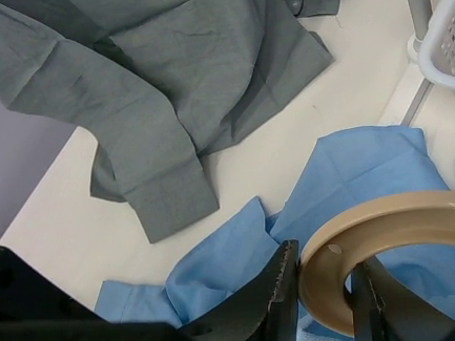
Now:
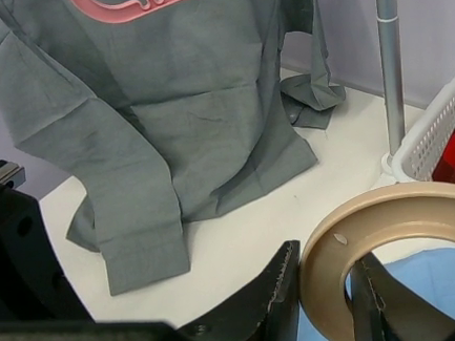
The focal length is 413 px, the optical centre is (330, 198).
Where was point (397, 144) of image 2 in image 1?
[424, 26]
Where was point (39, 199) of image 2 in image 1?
[59, 151]
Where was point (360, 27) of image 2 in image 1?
out of view
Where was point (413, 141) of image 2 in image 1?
[442, 21]
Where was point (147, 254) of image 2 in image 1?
[173, 197]
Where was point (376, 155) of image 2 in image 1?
[401, 39]
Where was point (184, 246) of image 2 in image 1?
[208, 182]
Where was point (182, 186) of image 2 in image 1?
[189, 119]
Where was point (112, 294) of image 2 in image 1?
[151, 242]
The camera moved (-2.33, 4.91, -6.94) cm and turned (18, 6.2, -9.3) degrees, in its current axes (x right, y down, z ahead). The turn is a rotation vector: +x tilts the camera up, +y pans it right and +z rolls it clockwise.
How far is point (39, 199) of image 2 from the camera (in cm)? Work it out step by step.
In image 1: (59, 151)
Lens distortion: small
With the camera's turn undone = (59, 151) rotated by (-18, -6.2, 9.3) degrees = (-7, 232)
Parallax in x = -7 − 39 = -46 px
Pixels from centre = -7 − 330 = -337 px
Depth = (focal length × move right − pixels from centre × move ahead) / parallax = (413 × (-2.33) − (-337) × (-6.94)) / (-46) = (-962.29 − 2338.78) / (-46) = -3301.07 / (-46) = 71.8 cm
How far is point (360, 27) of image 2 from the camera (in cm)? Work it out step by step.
In image 1: out of view, so can't triangulate
Depth ≈ 71.7 cm
